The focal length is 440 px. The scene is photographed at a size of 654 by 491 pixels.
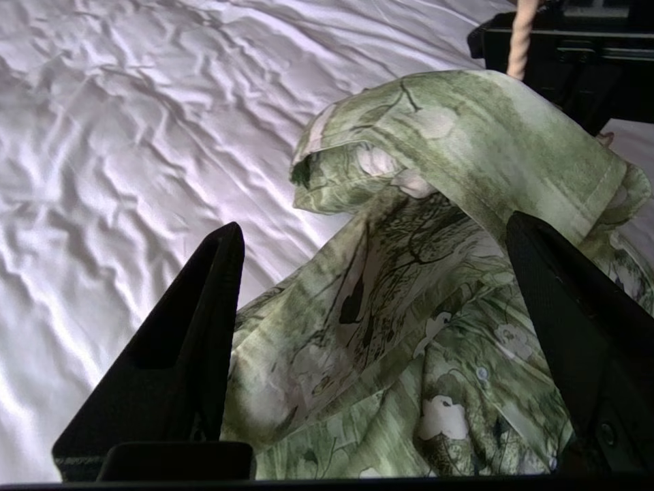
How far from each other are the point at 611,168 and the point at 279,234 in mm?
366

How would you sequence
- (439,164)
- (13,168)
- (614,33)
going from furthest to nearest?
(13,168), (614,33), (439,164)

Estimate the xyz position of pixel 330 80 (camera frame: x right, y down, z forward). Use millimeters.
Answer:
(3, -222, 600)

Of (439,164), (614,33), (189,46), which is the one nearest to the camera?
(439,164)

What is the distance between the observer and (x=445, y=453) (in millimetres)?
394

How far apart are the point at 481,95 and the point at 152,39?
60.7cm

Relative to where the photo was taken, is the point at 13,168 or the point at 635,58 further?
the point at 13,168

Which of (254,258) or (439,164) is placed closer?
(439,164)

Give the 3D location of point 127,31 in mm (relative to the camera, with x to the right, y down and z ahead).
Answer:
(-286, -305, 637)

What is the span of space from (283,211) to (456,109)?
354 mm

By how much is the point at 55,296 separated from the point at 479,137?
430 mm

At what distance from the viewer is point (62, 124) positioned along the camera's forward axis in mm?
547

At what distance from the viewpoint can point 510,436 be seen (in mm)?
409

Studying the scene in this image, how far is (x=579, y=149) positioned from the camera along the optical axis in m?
0.16

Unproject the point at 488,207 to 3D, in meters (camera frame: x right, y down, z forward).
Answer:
(0.057, -0.013, 0.155)

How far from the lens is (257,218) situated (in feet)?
1.62

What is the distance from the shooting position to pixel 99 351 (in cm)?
40.6

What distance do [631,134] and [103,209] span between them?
682mm

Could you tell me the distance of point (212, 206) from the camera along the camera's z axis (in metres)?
0.50

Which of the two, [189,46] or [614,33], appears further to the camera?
[189,46]

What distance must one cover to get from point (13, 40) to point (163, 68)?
22.2 cm

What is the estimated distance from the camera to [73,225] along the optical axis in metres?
0.47

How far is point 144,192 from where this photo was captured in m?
0.50
